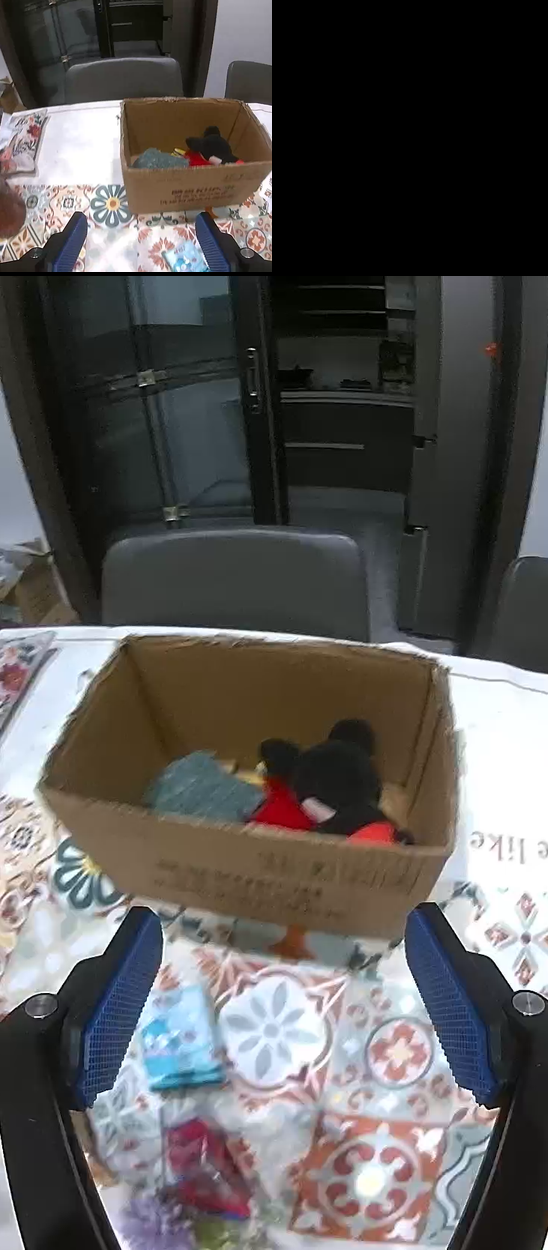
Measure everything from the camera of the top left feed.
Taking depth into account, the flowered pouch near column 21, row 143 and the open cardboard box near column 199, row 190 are 0.412 meters apart.
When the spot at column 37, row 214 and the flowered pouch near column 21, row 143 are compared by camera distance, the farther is the flowered pouch near column 21, row 143.
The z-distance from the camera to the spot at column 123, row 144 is 0.256 meters.
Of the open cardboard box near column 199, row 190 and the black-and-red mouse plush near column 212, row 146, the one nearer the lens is the open cardboard box.
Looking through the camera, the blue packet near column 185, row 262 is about 0.245 meters away.
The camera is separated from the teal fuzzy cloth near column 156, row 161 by 0.362 meters.
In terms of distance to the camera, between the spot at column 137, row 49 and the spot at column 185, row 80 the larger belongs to the spot at column 137, row 49.
